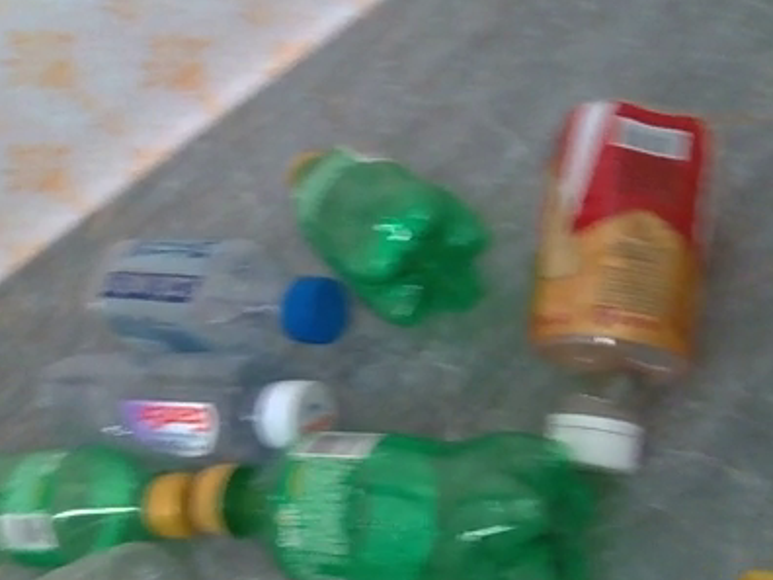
Cropping steadily from the left border, which object starts losing pixels first: the large green bottle located at x=426, y=524 or the orange bottle located at x=621, y=250?

the large green bottle

If a robot asked for the leftmost of the large green bottle located at x=426, y=524 and the orange bottle located at x=621, y=250 picked the large green bottle located at x=426, y=524, did it make a mistake?

no

Sweeping your gaze down the frame from its upper edge, which would you notice first, the large green bottle located at x=426, y=524 or the orange bottle located at x=621, y=250?

the orange bottle

